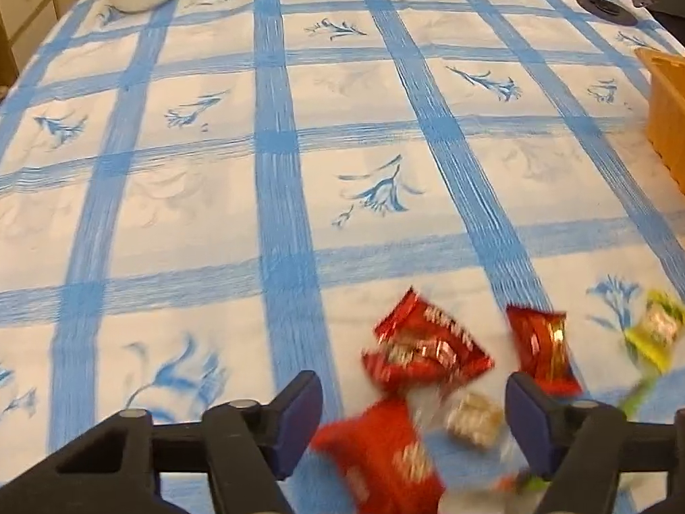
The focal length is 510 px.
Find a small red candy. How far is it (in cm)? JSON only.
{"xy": [538, 332], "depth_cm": 23.4}
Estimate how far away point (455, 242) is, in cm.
28.6
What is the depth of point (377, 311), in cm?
25.1
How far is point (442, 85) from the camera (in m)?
0.392
